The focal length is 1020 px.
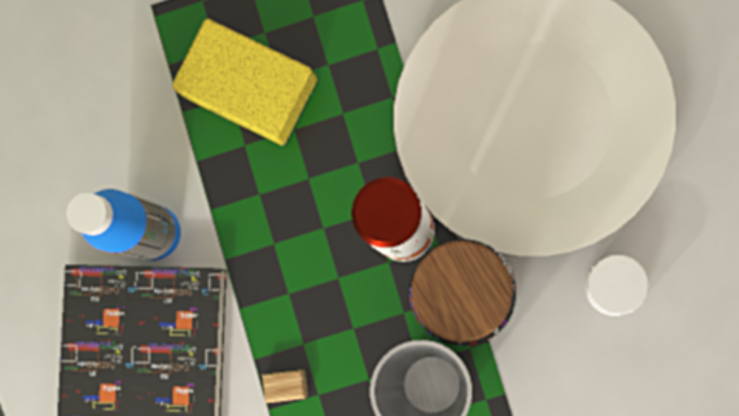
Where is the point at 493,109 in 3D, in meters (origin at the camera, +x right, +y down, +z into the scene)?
(0.108, -0.085, 0.879)

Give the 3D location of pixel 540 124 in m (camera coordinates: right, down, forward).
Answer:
(0.147, -0.072, 0.872)

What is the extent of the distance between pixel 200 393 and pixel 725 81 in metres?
0.52

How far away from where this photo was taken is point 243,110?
0.87 meters

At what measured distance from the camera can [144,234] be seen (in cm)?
82.4

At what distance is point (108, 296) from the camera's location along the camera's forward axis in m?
0.89

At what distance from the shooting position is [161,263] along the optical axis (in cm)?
90.6

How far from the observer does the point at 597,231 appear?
2.754 feet

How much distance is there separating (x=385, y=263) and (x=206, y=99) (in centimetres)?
20.6

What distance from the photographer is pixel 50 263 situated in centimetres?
92.0

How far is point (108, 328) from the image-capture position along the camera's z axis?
0.89m

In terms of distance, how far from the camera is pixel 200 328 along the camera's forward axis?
87.4 centimetres

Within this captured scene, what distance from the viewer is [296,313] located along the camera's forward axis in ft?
2.90

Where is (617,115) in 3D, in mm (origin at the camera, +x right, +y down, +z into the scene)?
(212, -79, 863)

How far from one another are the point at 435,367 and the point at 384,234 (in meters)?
0.17
